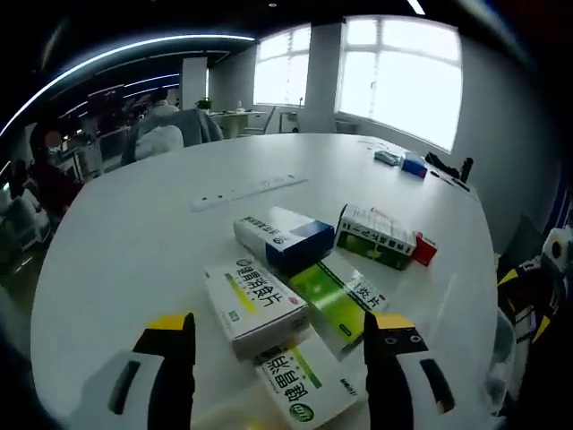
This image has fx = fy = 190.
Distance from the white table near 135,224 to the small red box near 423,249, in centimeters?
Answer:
53.7 centimeters
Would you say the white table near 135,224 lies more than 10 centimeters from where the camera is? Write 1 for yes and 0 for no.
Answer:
1
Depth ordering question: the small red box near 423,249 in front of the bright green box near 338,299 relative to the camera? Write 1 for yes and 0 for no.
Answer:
0
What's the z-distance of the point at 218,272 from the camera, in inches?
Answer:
7.3 inches
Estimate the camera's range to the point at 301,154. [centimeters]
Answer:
68.3 centimeters
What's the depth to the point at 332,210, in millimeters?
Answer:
371 millimeters
